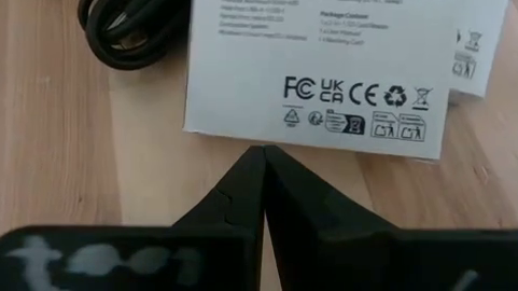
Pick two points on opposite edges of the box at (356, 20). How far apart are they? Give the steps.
Actual size ~ 7.7 cm
Opposite edges: (194, 3), (454, 31)
Apparent size = sqrt((454 - 194)**2 + (31 - 3)**2) = 262 px
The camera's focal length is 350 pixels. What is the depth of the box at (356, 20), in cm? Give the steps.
Distance from the camera = focal length * actual size / apparent size = 350 * 7.7 / 262 = 10.3 cm
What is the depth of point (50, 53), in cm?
15.1
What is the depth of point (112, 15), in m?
0.126
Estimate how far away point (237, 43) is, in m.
0.107
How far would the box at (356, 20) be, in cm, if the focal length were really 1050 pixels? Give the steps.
Distance from the camera = focal length * actual size / apparent size = 1050 * 7.7 / 262 = 30.9 cm
